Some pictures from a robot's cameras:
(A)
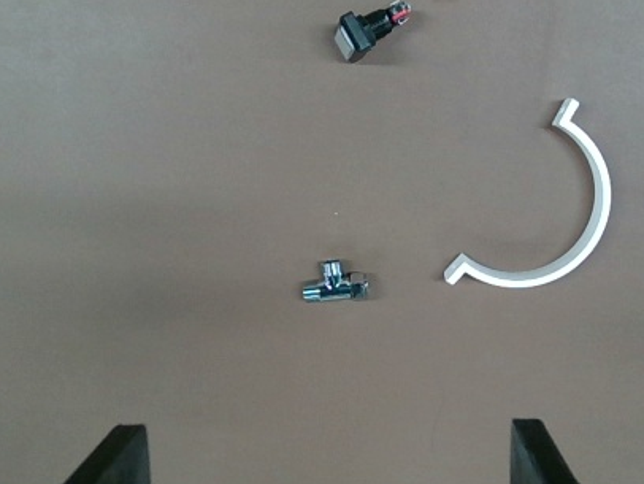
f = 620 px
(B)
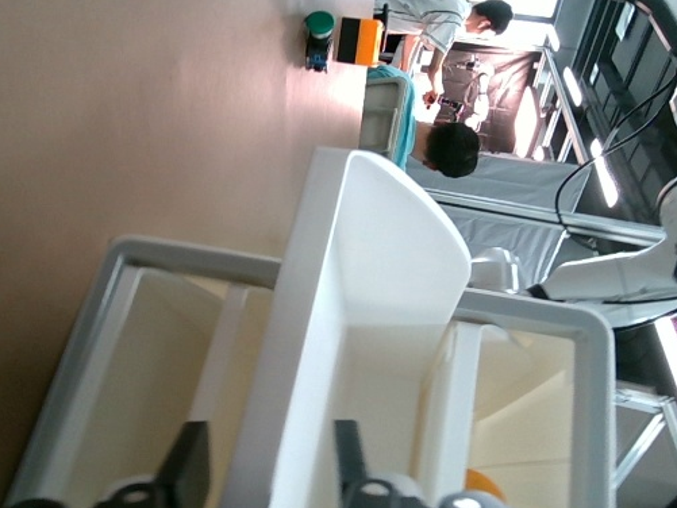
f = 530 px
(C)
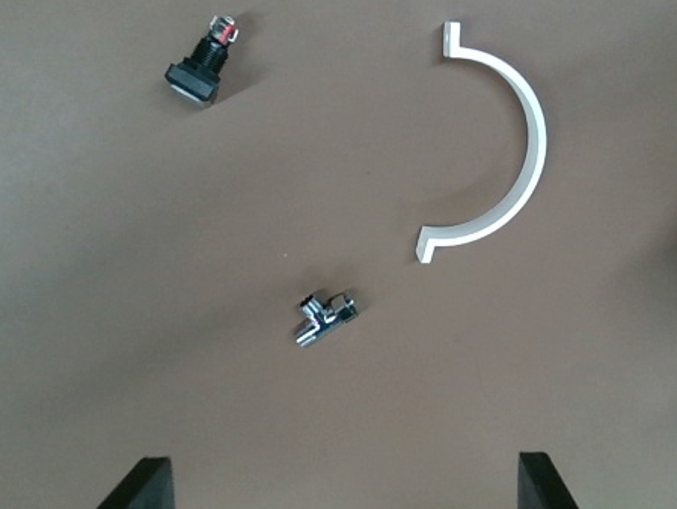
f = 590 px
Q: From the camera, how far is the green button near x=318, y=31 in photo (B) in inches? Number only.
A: 26.8
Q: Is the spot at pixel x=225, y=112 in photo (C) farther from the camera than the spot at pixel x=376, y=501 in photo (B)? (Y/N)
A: Y
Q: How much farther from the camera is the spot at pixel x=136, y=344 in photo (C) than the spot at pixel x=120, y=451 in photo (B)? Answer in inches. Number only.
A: 8.4
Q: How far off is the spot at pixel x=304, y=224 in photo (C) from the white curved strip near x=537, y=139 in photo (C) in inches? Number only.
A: 8.0
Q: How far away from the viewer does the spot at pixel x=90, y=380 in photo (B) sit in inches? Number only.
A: 11.2
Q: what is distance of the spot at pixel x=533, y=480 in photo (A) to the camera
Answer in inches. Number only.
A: 5.0
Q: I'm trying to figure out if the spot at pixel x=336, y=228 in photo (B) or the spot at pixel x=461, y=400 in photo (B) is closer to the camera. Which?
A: spot at pixel x=336, y=228 in photo (B)
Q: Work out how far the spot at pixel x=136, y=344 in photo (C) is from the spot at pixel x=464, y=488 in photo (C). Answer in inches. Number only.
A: 14.2
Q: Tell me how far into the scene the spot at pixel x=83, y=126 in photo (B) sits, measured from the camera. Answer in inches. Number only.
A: 10.6
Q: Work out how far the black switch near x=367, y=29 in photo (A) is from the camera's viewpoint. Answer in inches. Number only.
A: 19.2
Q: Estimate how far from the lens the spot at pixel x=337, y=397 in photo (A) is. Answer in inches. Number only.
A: 23.7
